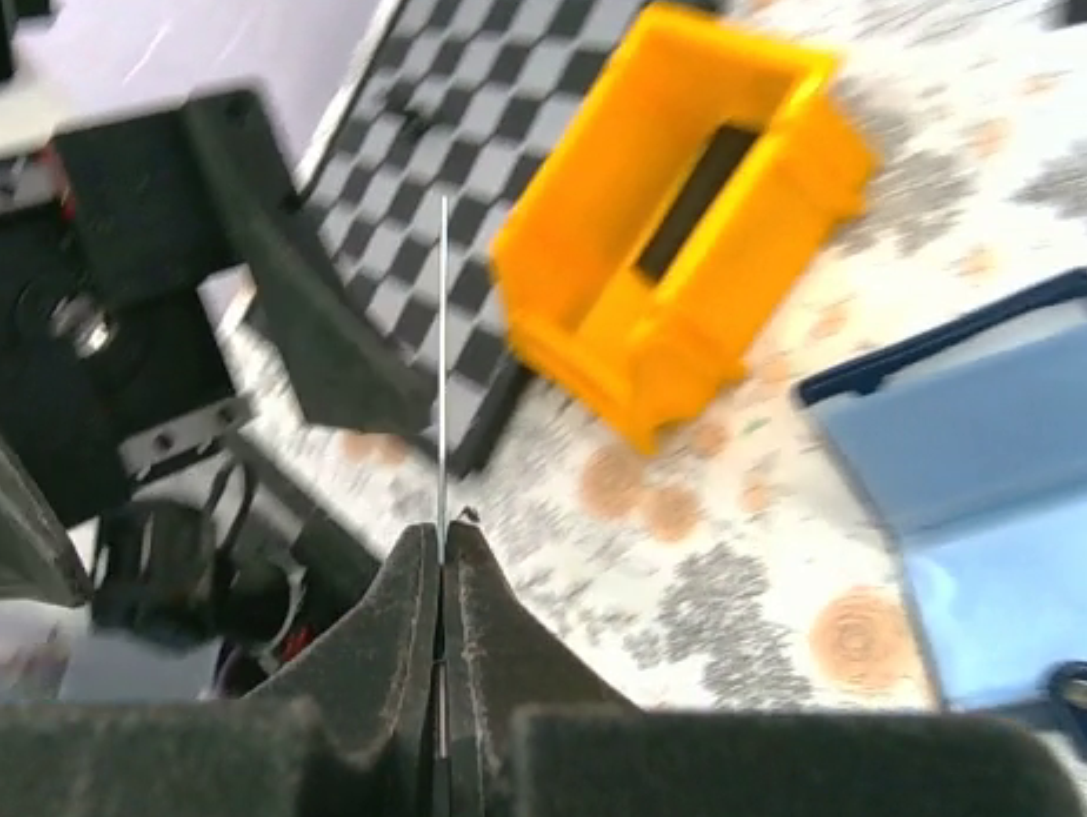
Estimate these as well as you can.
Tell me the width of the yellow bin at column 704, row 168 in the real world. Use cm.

13cm

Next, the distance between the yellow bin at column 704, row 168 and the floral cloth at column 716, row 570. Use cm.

21cm

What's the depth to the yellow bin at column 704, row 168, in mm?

482mm

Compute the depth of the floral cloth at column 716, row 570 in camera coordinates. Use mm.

416mm

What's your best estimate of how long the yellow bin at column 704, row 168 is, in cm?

19cm

